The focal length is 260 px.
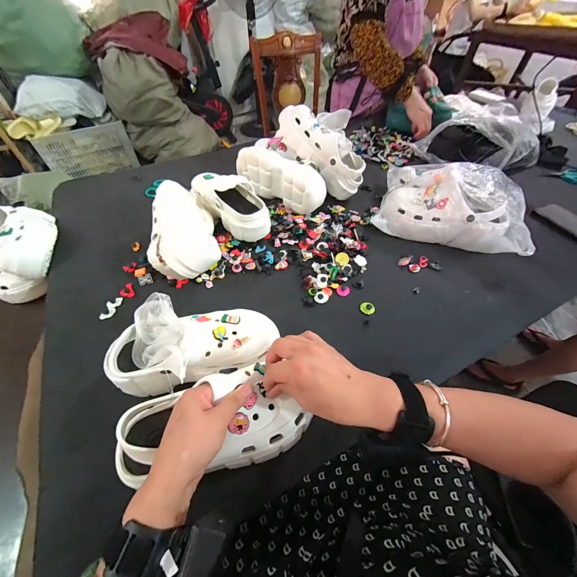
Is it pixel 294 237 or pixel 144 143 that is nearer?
pixel 294 237

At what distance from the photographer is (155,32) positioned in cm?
197.3

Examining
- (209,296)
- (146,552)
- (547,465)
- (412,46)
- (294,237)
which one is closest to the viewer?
(146,552)

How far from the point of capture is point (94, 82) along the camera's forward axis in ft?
6.658

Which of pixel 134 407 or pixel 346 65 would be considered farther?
pixel 346 65

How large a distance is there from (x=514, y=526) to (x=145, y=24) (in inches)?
124.92

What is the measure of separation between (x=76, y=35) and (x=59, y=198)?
1976 mm

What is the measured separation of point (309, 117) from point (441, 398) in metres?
0.656

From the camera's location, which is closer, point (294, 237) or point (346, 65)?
point (294, 237)

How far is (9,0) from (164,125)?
969mm

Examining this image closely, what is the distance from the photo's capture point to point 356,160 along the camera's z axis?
69.7 cm

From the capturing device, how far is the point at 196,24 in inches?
78.68

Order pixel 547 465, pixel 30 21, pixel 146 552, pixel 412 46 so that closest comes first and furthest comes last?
pixel 146 552 < pixel 547 465 < pixel 412 46 < pixel 30 21

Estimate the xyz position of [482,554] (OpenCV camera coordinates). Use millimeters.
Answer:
(288, 396, 384)

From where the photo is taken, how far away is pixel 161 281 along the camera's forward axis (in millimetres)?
557

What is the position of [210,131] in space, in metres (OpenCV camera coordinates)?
(-0.702, -1.409, 2.347)

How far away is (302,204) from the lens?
25.32 inches

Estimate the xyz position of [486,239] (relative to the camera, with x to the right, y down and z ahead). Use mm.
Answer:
(428, -107, 564)

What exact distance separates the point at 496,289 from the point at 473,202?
18.6 cm

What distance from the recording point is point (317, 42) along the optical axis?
1.483 metres

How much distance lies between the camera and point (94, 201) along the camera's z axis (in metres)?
0.741

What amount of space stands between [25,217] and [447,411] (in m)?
0.885

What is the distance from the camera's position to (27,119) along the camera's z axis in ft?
5.888
